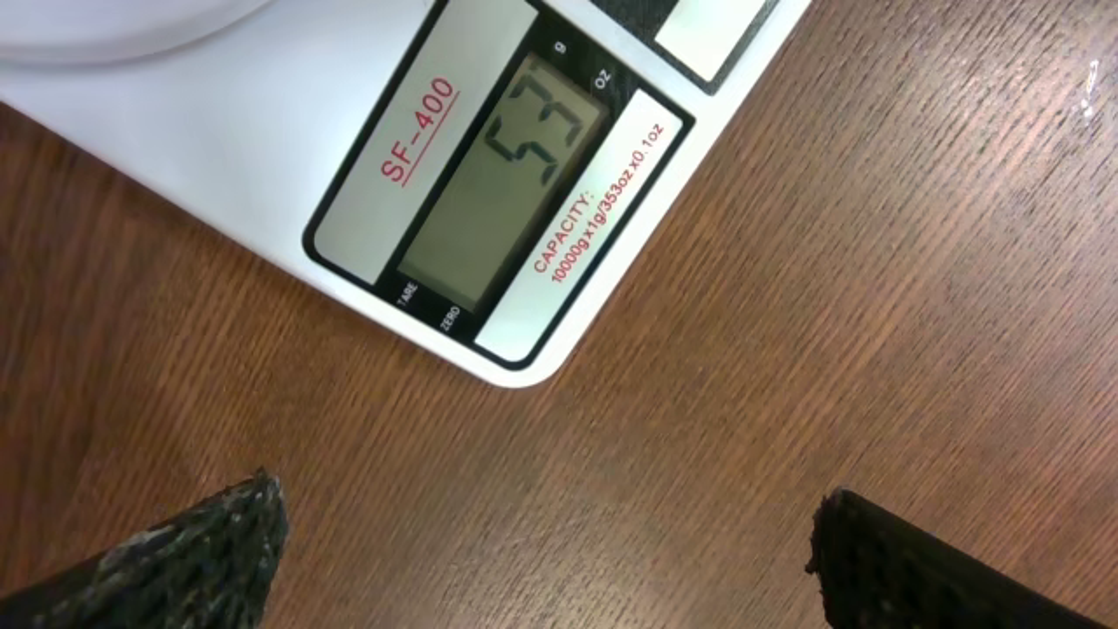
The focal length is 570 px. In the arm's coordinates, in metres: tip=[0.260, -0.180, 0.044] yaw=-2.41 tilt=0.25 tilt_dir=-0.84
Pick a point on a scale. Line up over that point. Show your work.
Scale: pixel (441, 149)
Spot straight below the gripper: (557, 402)
Offset right in the picture ≈ -0.024 m
Offset up in the picture ≈ 0.062 m
Picture right, in the arm's axes = (cos(yaw), sin(yaw)) = (cos(-2.41), sin(-2.41)) = (-0.744, -0.668)
Picture up, in the arm's axes = (-sin(yaw), cos(yaw)) = (0.668, -0.744)
Move = offset right × picture right + offset up × picture up = -0.024 × (-0.744, -0.668) + 0.062 × (0.668, -0.744) = (0.059, -0.030) m
Target = tip + move = (0.260, -0.180) + (0.059, -0.030) = (0.319, -0.210) m
Length of the move = √(0.059² + (-0.030)²) = 0.066 m
Lined up before the move (within 0.02 m)? 0.066 ≥ 0.02, so no
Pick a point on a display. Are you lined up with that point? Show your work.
Display: pixel (542, 128)
Spot straight below the gripper: (557, 402)
Offset right in the picture ≈ -0.004 m
Offset up in the picture ≈ 0.066 m
Picture right, in the arm's axes = (cos(yaw), sin(yaw)) = (cos(-2.41), sin(-2.41)) = (-0.744, -0.668)
Picture up, in the arm's axes = (-sin(yaw), cos(yaw)) = (0.668, -0.744)
Move = offset right × picture right + offset up × picture up = -0.004 × (-0.744, -0.668) + 0.066 × (0.668, -0.744) = (0.047, -0.046) m
Target = tip + move = (0.260, -0.180) + (0.047, -0.046) = (0.307, -0.226) m
Length of the move = √(0.047² + (-0.046)²) = 0.066 m
Lined up (within 0.02 m)? 0.066 ≥ 0.02, so no
